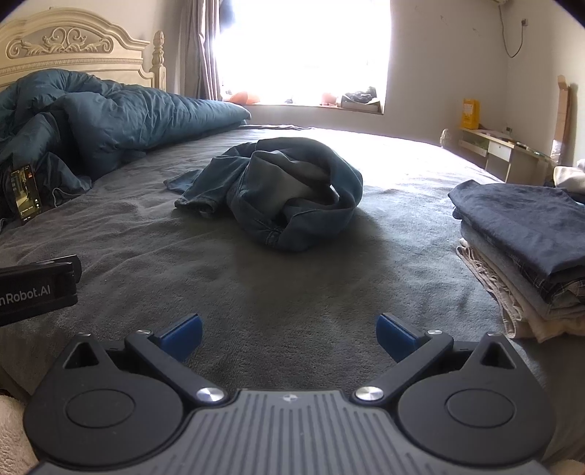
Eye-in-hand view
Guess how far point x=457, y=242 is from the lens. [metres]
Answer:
Approx. 0.374 m.
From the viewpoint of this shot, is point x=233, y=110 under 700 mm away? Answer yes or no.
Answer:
No.
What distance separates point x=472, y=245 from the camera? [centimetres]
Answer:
Approx. 31.3 cm.
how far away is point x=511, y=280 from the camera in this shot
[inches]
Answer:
Approx. 8.7 in.
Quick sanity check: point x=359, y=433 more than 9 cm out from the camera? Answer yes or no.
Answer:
No.
